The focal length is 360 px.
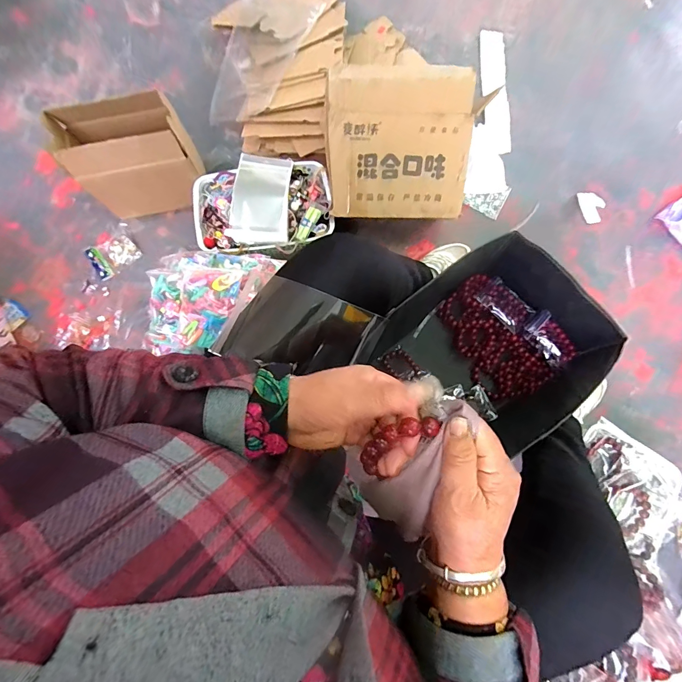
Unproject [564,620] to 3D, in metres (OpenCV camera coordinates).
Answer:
(0.248, 0.311, 0.404)

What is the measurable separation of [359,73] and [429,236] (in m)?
0.37

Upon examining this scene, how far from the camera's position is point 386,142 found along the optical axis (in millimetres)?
712

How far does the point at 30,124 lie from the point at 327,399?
1218 mm

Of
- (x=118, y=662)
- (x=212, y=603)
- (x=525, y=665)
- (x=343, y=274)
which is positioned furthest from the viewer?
(x=343, y=274)

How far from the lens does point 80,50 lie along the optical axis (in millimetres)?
985

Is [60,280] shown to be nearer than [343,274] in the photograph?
No

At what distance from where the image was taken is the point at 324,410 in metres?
0.26

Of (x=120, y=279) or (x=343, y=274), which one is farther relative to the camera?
(x=120, y=279)

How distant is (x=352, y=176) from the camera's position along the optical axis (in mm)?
727

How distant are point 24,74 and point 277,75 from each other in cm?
68.6

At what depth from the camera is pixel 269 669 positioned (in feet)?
0.52

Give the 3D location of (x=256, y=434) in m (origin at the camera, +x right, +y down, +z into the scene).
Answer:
(-0.064, 0.071, 0.277)

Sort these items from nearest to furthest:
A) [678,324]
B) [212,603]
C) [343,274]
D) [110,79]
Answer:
[212,603], [343,274], [678,324], [110,79]

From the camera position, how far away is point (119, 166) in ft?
2.40

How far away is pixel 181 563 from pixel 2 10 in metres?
1.63

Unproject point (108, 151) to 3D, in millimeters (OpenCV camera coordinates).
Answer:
(-441, -359, 689)

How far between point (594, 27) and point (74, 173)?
138.7 cm

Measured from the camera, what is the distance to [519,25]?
1025 mm

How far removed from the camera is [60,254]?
902mm

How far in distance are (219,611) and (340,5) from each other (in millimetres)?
1247

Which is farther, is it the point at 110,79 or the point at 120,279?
the point at 110,79

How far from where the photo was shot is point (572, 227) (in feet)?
3.04
